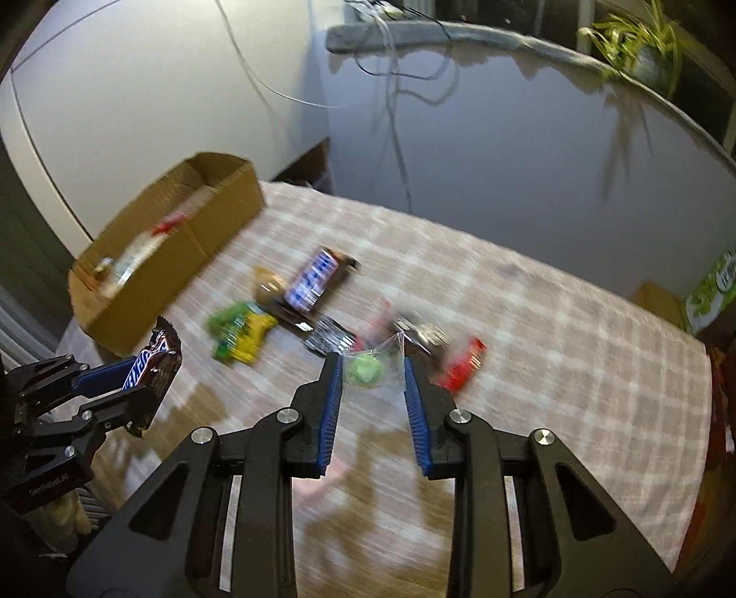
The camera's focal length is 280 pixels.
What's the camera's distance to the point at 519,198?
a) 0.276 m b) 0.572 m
b)
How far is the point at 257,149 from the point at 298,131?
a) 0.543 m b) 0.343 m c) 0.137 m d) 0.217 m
c)
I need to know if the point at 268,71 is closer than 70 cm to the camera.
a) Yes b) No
a)
